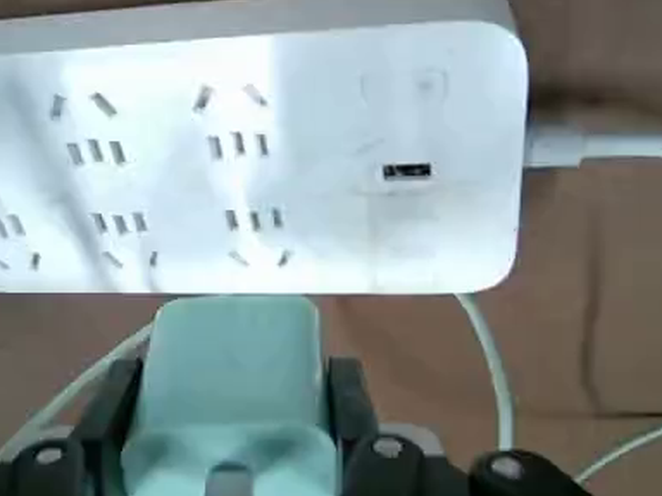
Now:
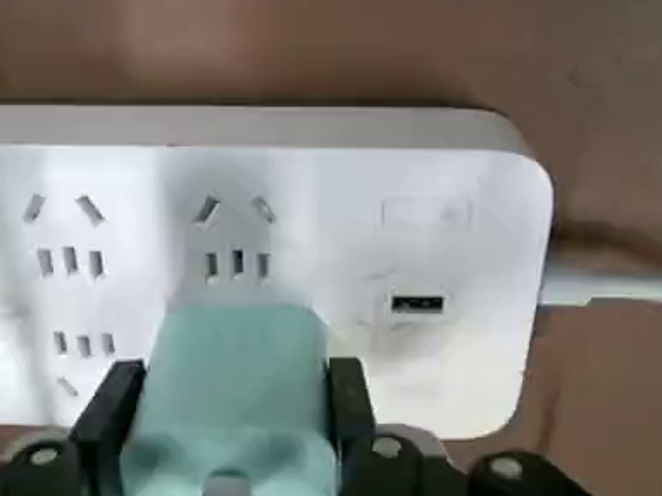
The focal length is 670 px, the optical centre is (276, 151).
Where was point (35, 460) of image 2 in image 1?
on the gripper
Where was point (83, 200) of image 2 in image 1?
[96, 97]
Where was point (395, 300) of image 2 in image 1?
[386, 169]
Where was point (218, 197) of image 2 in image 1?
[212, 86]
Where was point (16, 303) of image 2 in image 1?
[58, 191]
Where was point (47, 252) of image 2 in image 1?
[75, 145]
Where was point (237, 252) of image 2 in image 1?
[236, 134]
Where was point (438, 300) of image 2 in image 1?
[426, 167]
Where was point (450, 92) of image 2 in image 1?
out of view
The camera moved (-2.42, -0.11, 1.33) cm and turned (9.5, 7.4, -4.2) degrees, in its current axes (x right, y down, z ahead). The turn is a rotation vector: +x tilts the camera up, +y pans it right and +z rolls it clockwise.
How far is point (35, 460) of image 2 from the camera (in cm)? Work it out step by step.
In image 1: it moves with the camera, so can't triangulate
Depth by eye: about 10.5 cm
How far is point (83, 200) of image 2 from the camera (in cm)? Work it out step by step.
In image 1: (96, 97)
Lens distortion: small
Corrected for the turn = (96, 97) rotated by (-9.5, -7.4, 4.2) degrees = (0, 192)
Parallax in x = 0 - 83 = -83 px
Pixels from centre = 0 - 276 = -276 px
Depth = (focal length * move right - pixels from centre * move ahead) / parallax = (670 * (-2.42) - (-276) * 1.33) / (-83) = (-1621.4 - (-367.08)) / (-83) = -1254.32 / (-83) = 15.1 cm
